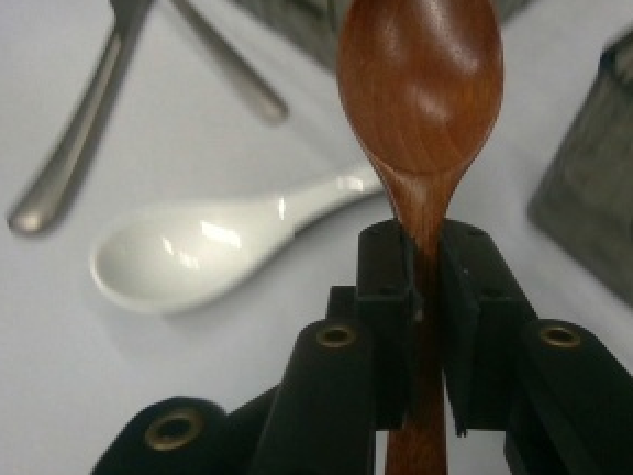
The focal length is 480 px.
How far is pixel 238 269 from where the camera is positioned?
176mm

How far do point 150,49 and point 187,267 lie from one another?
0.128 metres

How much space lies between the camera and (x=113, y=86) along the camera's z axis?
0.235m

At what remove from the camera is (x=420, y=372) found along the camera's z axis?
0.286 ft

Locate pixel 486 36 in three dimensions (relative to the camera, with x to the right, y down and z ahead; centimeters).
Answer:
(3.7, -4.4, 10.0)

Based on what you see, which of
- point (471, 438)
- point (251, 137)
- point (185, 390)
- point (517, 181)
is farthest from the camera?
point (251, 137)

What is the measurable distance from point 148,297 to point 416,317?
4.25 inches

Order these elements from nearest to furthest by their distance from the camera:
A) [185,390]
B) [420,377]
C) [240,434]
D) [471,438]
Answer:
1. [240,434]
2. [420,377]
3. [471,438]
4. [185,390]

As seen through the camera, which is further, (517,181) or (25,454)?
(517,181)

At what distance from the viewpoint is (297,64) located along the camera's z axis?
9.18 inches

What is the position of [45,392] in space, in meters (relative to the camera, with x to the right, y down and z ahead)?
(-0.091, 0.052, 0.172)

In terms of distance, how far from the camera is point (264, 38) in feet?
0.800

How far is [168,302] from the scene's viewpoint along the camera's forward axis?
0.546 ft

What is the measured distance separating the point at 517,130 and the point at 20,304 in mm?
210

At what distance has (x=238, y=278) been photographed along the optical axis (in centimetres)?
17.3

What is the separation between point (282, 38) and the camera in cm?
24.3

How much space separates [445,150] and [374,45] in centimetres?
2.7

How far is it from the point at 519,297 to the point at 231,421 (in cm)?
4.6

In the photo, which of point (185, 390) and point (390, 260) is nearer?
point (390, 260)

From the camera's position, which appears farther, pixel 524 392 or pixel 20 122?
pixel 20 122

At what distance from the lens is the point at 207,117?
8.78 inches

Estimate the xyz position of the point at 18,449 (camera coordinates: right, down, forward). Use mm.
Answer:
(-95, 68, 165)

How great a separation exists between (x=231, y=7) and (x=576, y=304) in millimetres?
222
